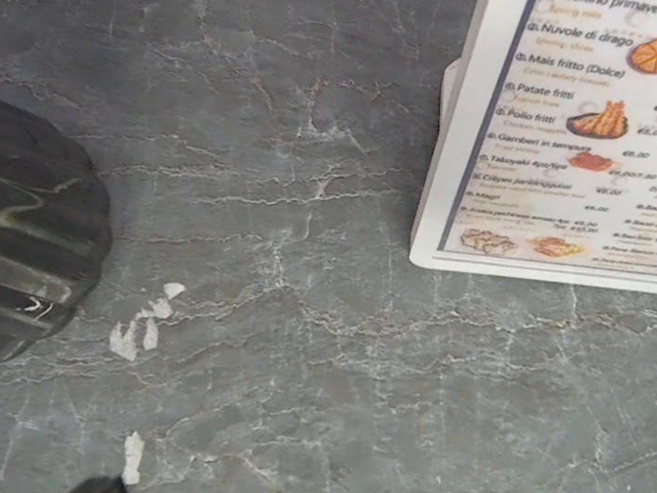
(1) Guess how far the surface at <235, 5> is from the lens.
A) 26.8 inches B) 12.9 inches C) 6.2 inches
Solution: B) 12.9 inches
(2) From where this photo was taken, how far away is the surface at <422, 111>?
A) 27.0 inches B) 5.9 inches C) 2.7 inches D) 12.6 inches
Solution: D) 12.6 inches
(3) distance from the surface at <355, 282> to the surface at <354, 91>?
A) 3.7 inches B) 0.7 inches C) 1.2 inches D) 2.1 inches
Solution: A) 3.7 inches
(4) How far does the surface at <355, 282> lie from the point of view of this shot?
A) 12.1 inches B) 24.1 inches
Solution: A) 12.1 inches
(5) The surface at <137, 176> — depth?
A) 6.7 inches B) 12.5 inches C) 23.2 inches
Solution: B) 12.5 inches
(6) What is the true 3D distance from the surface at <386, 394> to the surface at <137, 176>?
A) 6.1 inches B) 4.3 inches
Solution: A) 6.1 inches
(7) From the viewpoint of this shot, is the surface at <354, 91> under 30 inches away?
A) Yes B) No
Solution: A) Yes
